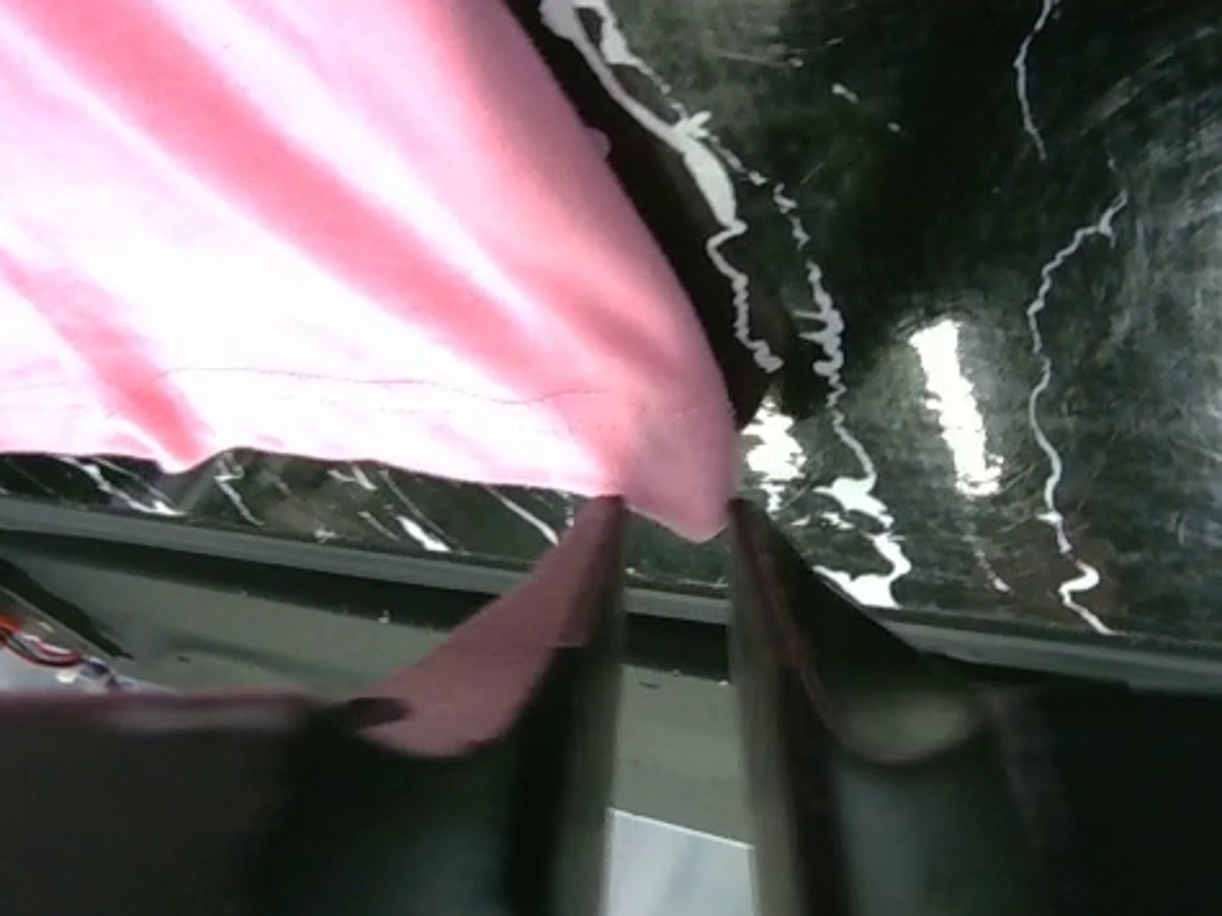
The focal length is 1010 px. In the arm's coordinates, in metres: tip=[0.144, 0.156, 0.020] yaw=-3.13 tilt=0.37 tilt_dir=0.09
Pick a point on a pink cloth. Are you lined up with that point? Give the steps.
Pink cloth: pixel (222, 171)
Where the gripper would land: (680, 509)
Error right in the image ≈ -0.062 m
Error up in the image ≈ 0.045 m
Image right, in the arm's axes = (cos(yaw), sin(yaw)) = (cos(-3.13), sin(-3.13)) = (-1.000, -0.012)
Image up, in the arm's axes = (-sin(yaw), cos(yaw)) = (0.012, -1.000)
Move = error right · image right + error up · image up = -0.062 · (-1.000, -0.012) + 0.045 · (0.012, -1.000) = (0.063, -0.044) m
Target = tip + move = (0.144, 0.156) + (0.063, -0.044) = (0.207, 0.112) m
Distance to move = √(0.063² + (-0.044)²) = 0.077 m
Lined up (within 0.02 m)? 0.077 ≥ 0.02, so no
